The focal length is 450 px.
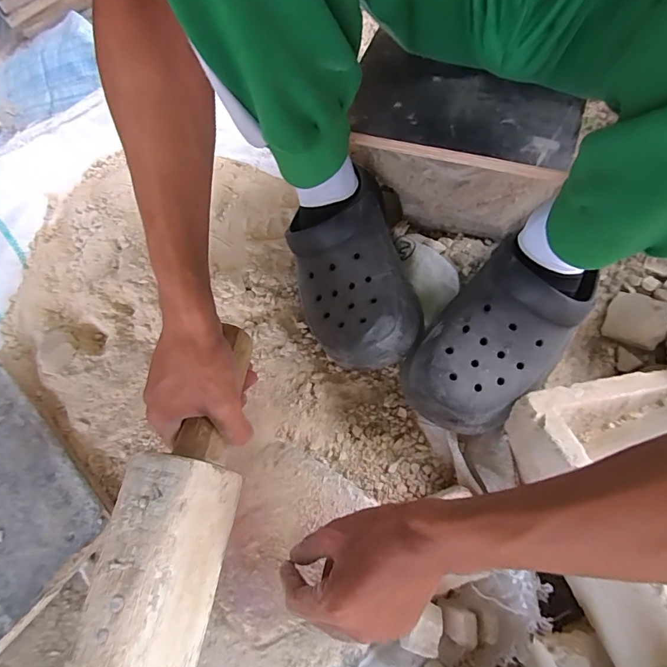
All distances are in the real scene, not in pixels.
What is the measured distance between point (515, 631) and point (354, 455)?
199 mm

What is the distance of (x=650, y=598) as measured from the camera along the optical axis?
1.007 feet

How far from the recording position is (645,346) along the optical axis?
490 millimetres

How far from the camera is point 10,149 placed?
0.595 m

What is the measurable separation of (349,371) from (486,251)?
20.9 centimetres

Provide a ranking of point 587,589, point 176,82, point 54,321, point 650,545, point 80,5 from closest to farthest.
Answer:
point 650,545 → point 176,82 → point 587,589 → point 54,321 → point 80,5

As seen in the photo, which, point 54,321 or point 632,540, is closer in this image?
point 632,540

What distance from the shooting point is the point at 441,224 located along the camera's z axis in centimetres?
53.7

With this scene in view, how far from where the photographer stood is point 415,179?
48.1cm

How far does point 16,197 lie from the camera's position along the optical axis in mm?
595

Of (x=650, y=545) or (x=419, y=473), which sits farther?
(x=419, y=473)

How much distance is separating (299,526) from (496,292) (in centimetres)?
28.0

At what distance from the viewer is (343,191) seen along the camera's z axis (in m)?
0.459

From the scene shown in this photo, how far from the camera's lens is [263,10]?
232 millimetres

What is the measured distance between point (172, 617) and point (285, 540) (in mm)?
125

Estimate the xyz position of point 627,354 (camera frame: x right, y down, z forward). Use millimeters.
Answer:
(309, 21, 487)

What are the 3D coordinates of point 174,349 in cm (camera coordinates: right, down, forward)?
(-11.9, 1.2, 33.0)

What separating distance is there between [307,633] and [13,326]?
0.476 meters

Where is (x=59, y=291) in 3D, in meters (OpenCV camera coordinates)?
(-0.330, -0.051, 0.522)

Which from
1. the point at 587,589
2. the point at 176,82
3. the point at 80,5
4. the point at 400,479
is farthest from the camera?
the point at 80,5

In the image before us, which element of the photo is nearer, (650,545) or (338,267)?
(650,545)

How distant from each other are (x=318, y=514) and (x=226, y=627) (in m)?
0.114

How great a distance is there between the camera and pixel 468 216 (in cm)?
51.0
